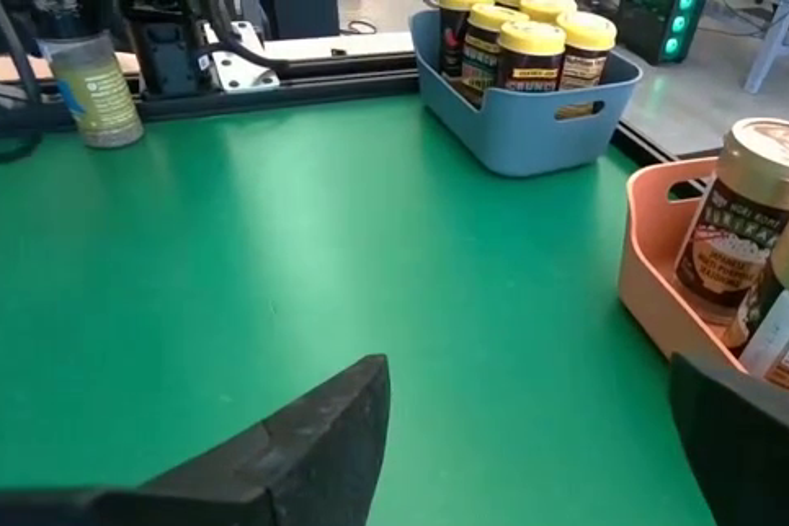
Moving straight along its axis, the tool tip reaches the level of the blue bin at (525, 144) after 34.7 centimeters.
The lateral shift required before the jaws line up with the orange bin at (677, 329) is 10.0 centimeters right.
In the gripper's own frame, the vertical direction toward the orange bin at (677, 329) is down.
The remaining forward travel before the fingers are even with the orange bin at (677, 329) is 16.9 centimeters.
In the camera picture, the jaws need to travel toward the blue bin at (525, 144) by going up.
